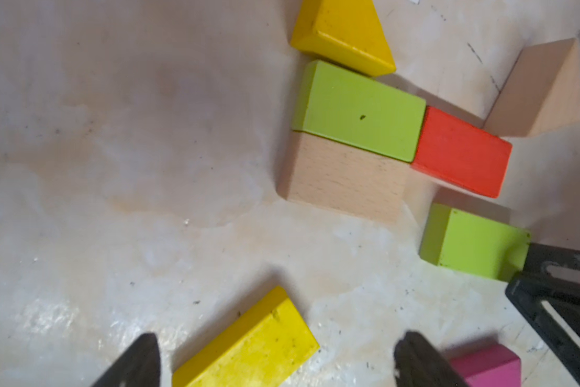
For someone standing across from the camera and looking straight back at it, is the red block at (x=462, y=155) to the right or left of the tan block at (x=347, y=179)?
left
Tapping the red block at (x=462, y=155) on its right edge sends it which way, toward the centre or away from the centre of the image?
toward the centre
